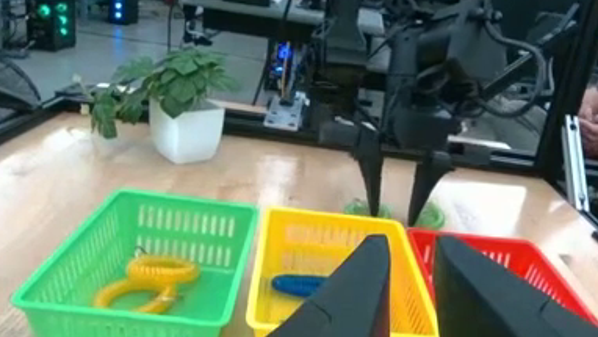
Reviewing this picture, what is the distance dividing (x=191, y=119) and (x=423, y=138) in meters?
0.28

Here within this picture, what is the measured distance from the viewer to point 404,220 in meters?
0.56

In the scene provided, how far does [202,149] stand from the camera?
0.63 meters

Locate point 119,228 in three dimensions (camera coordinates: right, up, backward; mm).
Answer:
(-136, -46, -407)

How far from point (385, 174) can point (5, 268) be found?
0.44 metres

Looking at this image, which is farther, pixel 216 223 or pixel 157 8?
pixel 157 8

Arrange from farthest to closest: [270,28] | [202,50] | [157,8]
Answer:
[157,8], [270,28], [202,50]

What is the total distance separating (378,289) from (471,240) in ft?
1.19

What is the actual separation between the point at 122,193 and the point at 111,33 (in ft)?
13.20

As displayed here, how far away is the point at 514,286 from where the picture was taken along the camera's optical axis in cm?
7.5

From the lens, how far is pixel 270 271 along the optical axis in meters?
0.41

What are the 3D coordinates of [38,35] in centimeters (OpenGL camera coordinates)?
(-176.0, 90.9, -365.4)

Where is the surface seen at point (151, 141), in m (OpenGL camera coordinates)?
(-0.188, 0.035, -0.681)

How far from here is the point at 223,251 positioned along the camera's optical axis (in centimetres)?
42.0

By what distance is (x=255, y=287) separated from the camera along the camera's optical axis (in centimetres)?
31.3

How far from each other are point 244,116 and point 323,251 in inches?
15.75

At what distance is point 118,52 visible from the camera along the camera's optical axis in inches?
152.76

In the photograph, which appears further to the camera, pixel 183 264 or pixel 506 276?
pixel 183 264

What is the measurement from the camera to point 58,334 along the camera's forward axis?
29.2 cm

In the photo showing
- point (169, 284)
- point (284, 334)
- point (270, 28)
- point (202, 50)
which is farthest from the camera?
point (270, 28)

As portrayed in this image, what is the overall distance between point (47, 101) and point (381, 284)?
2.456 ft

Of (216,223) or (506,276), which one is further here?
(216,223)

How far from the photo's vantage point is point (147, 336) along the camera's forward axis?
0.29m
